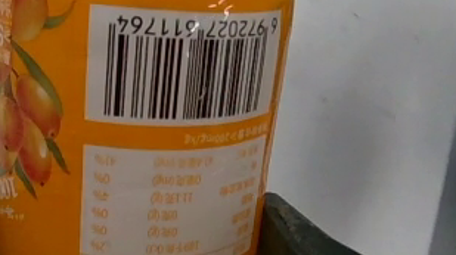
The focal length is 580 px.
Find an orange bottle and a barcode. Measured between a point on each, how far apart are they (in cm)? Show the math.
Orange bottle: pixel (137, 61), depth ≈ 9.6 cm
Barcode: pixel (183, 75), depth ≈ 9.8 cm
Difference across the image ≈ 0.8 cm
Depth difference = 9.8 − 9.6 = 0.2 cm
Straight-line distance = √(difference across the image² + depth difference²) = √(0.8² + 0.2²) = 0.8 cm
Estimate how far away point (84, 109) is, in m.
0.10
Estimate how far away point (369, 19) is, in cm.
49.4
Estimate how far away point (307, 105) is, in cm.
43.6
